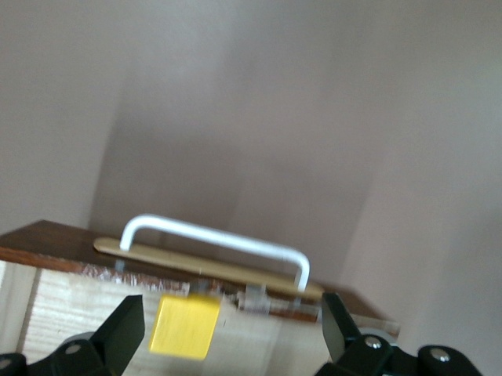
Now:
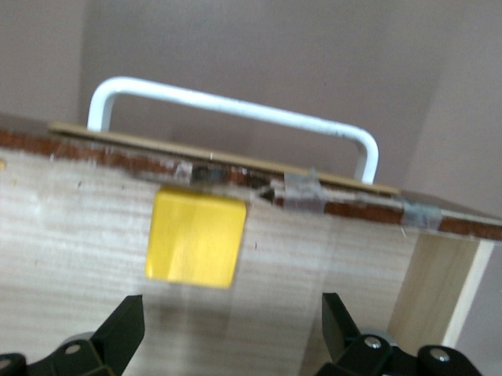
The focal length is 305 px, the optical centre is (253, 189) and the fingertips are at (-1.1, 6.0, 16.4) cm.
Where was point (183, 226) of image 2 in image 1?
[178, 318]
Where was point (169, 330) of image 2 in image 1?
out of view
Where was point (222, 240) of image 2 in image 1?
[203, 327]
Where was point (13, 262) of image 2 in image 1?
[41, 331]
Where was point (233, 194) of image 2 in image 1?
[212, 294]
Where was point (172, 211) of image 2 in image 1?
[171, 308]
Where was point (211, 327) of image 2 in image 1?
out of view
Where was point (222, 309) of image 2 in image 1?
[196, 369]
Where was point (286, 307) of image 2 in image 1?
[244, 369]
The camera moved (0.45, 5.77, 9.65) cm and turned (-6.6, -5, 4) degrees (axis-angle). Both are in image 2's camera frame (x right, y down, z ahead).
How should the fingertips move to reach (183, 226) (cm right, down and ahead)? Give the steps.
Match in image 1: (178, 318)
Lens distortion: small
Without the rotation = (178, 318) rotated by (6.6, 5, -4) degrees = (216, 280)
Parallax in y = 280 - 226 = 54 px
Pixels from centre = 280 - 189 = 91 px
Depth = (focal length * move down - pixels from centre * move ahead) / parallax = (305 * 5.77 - 91 * 9.65) / 54 = (1759.85 - 878.15) / 54 = 881.7 / 54 = 16.3 cm
Right of the camera = (x - centre x) * depth / focal length = (183 - 253) * 16.3 / 305 = -3.7 cm
Down from the camera = (y - centre y) * depth / focal length = (226 - 189) * 16.3 / 305 = 2.0 cm
Offset = (right, down, depth) - fingertips = (-3.7, 2.0, 16.3) - (-1.1, 6.0, 16.4) = (-2.6, -4.0, -0.1) cm
Between the fingers? no
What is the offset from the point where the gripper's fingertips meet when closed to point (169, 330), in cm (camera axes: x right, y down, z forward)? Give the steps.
Match in image 1: out of view, so can't triangulate
Estimated depth ~ 22.8 cm
Right of the camera ~ -6.3 cm
Down from the camera ~ 10.7 cm
Offset = (right, down, depth) - fingertips = (-6.3, 10.7, 22.8) - (-1.1, 6.0, 16.4) = (-5.2, 4.7, 6.4) cm
Between the fingers? no
